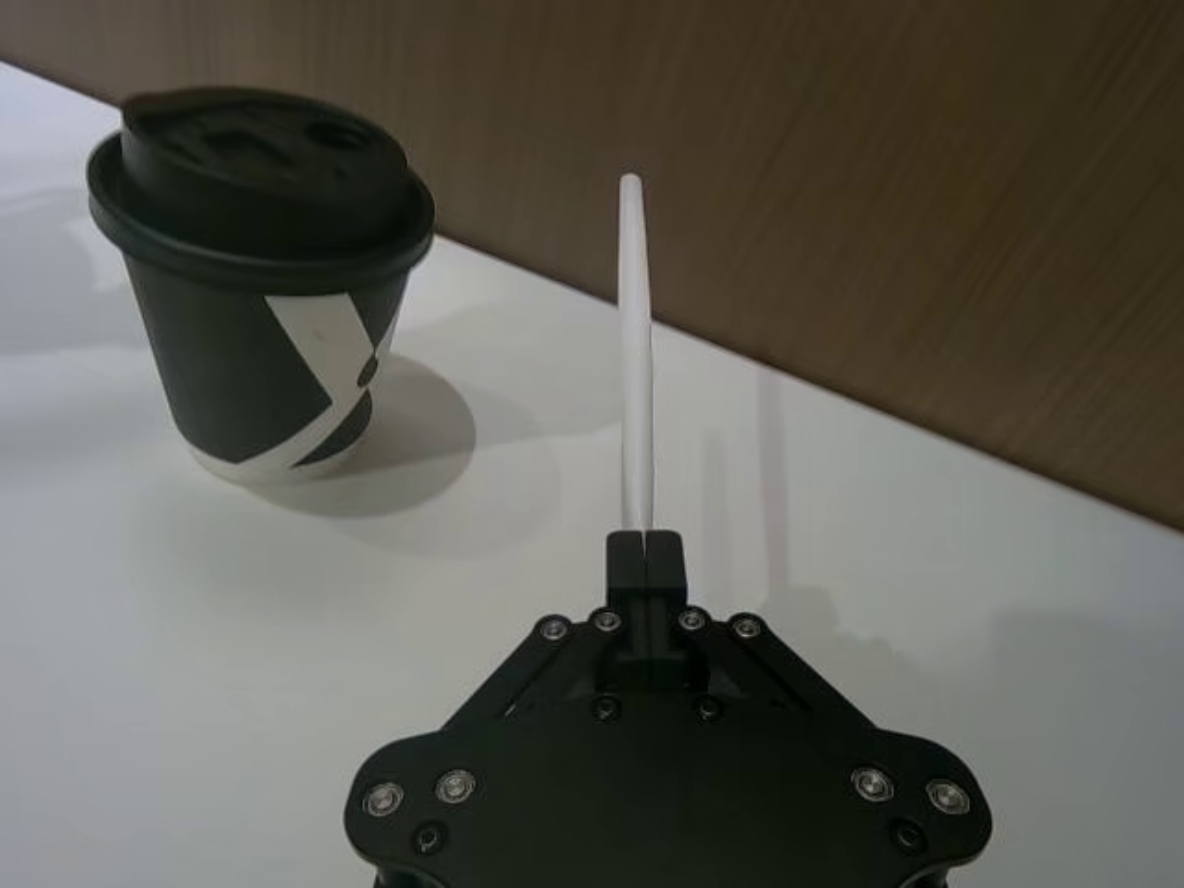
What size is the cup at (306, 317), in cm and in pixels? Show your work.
True size: about 11.5 cm
Edge pixels: (215, 89), (356, 443)
Apparent size = sqrt((356 - 215)^2 + (443 - 89)^2) = 381 px
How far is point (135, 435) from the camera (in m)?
0.25
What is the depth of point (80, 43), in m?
0.38
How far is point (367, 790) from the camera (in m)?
0.11
